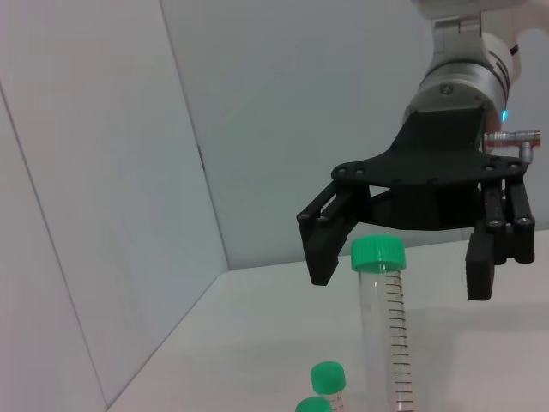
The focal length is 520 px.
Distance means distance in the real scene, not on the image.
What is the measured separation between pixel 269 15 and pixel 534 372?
23.17 inches

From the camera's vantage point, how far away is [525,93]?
29.50 inches

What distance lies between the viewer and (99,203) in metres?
0.594

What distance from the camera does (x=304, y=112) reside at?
0.821 meters

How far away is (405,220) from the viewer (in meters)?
0.308

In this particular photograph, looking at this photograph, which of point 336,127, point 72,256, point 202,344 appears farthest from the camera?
point 336,127

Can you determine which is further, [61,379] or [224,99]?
[224,99]

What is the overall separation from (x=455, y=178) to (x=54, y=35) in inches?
18.01

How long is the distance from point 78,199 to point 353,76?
0.444 meters

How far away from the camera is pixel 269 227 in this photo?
892 mm

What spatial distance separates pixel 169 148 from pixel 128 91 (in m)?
0.117

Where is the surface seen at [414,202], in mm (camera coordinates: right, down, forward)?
(84, -4, 300)

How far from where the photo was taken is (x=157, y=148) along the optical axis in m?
0.742

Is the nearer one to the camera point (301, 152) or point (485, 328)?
point (485, 328)

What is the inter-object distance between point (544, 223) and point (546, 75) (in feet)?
0.732

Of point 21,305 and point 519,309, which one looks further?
point 519,309

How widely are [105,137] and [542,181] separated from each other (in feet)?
2.060

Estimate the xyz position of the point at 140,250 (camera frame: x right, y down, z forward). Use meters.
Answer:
(-0.163, 0.053, 0.663)

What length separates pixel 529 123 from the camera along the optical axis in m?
0.759

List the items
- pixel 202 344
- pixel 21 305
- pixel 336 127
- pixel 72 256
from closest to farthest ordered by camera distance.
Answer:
1. pixel 21 305
2. pixel 72 256
3. pixel 202 344
4. pixel 336 127

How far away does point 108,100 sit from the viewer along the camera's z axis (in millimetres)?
642

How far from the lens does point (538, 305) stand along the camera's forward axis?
22.97 inches

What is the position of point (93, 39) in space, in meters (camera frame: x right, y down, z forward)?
(-0.209, -0.201, 0.629)
